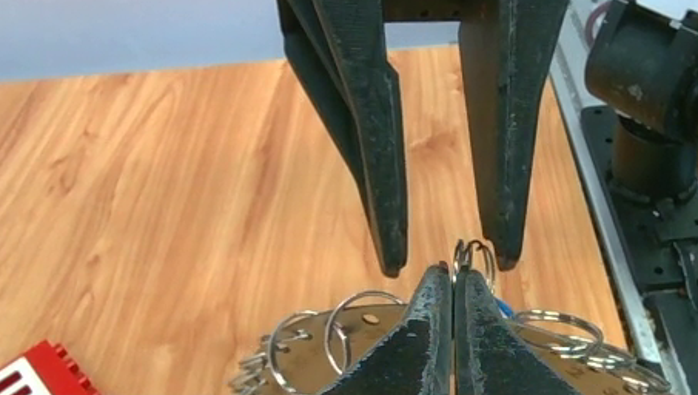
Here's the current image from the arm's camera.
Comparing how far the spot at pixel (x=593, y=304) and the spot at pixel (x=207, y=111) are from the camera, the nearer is the spot at pixel (x=593, y=304).
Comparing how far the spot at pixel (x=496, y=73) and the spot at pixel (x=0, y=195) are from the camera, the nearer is the spot at pixel (x=496, y=73).
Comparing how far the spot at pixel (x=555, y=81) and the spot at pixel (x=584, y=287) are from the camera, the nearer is the spot at pixel (x=584, y=287).
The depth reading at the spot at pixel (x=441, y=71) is 64 cm.
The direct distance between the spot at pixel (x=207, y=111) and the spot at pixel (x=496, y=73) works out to 53 cm.
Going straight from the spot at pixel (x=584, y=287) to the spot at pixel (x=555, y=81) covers 25 cm.
